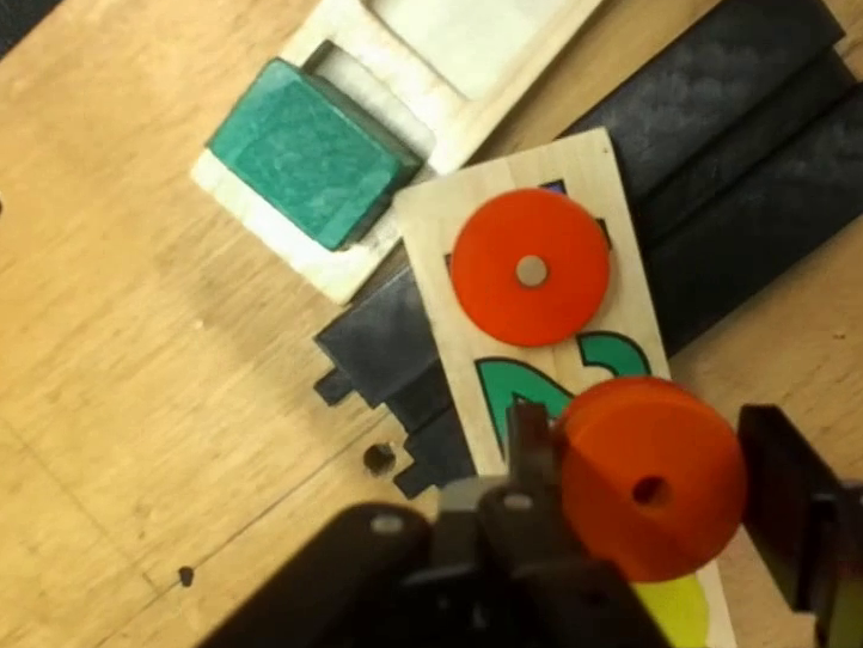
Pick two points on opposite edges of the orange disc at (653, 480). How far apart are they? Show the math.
True span ≈ 3.7 cm
Edges: (648, 378), (659, 583)
Span in the image = √((659 − 648)² + (583 − 378)²) = 205 px
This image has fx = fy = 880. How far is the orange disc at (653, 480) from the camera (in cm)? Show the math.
Distance = focal length × true span / span in the image = 880 × 3.7 / 205 = 15.9 cm
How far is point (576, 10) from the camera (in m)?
0.219
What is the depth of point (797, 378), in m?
0.245
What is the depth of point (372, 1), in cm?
23.0
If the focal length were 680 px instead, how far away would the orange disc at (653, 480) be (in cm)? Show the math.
Distance = focal length × true span / span in the image = 680 × 3.7 / 205 = 12.3 cm
